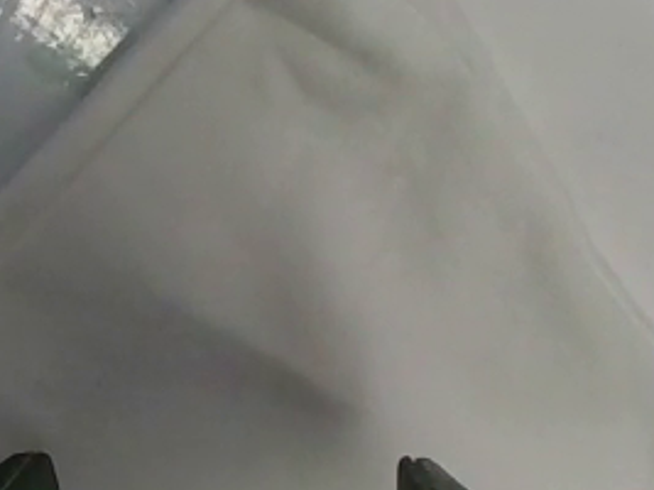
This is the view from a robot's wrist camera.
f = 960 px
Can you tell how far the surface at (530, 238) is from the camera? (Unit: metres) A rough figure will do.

Around 0.18 metres.

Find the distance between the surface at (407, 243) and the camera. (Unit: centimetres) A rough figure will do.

17 centimetres or so.

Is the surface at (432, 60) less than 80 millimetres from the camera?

no

